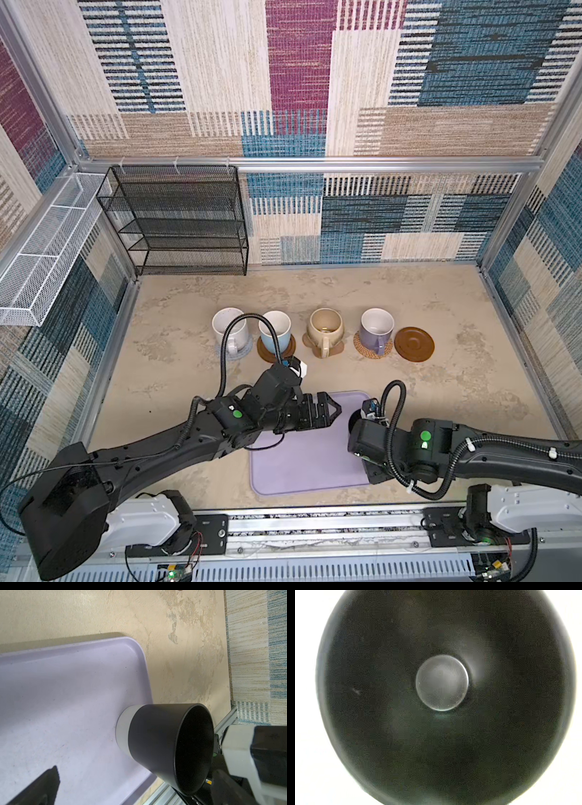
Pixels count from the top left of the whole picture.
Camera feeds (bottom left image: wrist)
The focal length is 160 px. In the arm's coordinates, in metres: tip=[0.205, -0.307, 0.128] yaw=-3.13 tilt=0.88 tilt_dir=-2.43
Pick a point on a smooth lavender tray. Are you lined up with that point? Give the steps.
Smooth lavender tray: at (14, 698)
Going straight down, the gripper lands at: (63, 742)
Offset right in the picture ~ -0.044 m
Offset up in the picture ~ 0.046 m
Picture right, in the arm's axes = (cos(yaw), sin(yaw)) = (cos(-3.13), sin(-3.13)) = (-1.000, -0.012)
Picture up, in the arm's axes = (-sin(yaw), cos(yaw)) = (0.012, -1.000)
Move = offset right * picture right + offset up * picture up = -0.044 * (-1.000, -0.012) + 0.046 * (0.012, -1.000) = (0.045, -0.045) m
New position = tip + move = (0.205, -0.307) + (0.045, -0.045) = (0.250, -0.352) m
Length of the move = sqrt(0.045**2 + (-0.045)**2) = 0.064 m
Lined up (within 0.02 m)? 0.064 >= 0.02, so no
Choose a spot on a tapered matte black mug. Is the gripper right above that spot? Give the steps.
Tapered matte black mug: at (152, 743)
Going straight down, the gripper lands at: (63, 742)
Offset right in the picture ~ 0.065 m
Offset up in the picture ~ 0.000 m
Picture right, in the arm's axes = (cos(yaw), sin(yaw)) = (cos(-3.13), sin(-3.13)) = (-1.000, -0.012)
Picture up, in the arm's axes = (-sin(yaw), cos(yaw)) = (0.012, -1.000)
Move = offset right * picture right + offset up * picture up = 0.065 * (-1.000, -0.012) + 0.000 * (0.012, -1.000) = (-0.065, -0.001) m
New position = tip + move = (0.205, -0.307) + (-0.065, -0.001) = (0.140, -0.308) m
Length of the move = sqrt((-0.065)**2 + (-0.001)**2) = 0.065 m
Lined up (within 0.02 m)? 0.065 >= 0.02, so no
